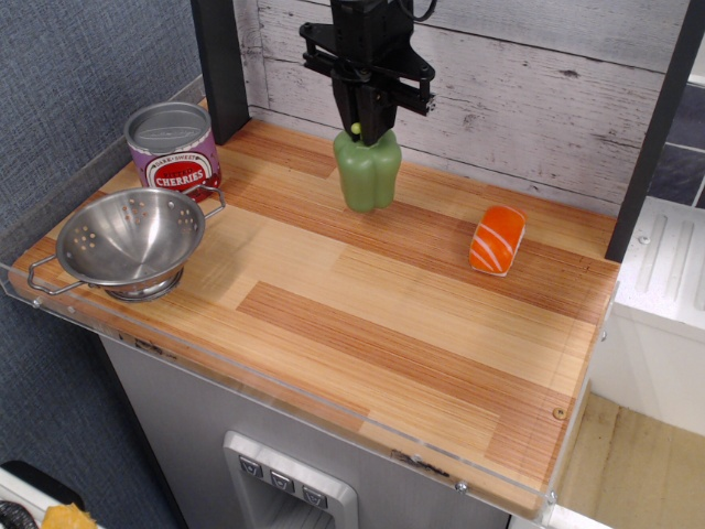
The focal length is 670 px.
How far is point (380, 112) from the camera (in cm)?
42.6
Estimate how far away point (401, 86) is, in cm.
41.7
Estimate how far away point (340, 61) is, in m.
0.428
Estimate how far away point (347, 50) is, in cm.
40.7
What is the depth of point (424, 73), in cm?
39.3
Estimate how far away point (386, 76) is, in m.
0.413
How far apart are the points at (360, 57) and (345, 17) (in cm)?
2.6
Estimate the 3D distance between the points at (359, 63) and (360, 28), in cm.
2.4
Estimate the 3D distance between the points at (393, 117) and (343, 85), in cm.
4.5
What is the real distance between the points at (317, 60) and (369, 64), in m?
0.054
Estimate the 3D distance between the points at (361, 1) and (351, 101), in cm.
8.1
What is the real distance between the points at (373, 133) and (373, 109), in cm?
2.2
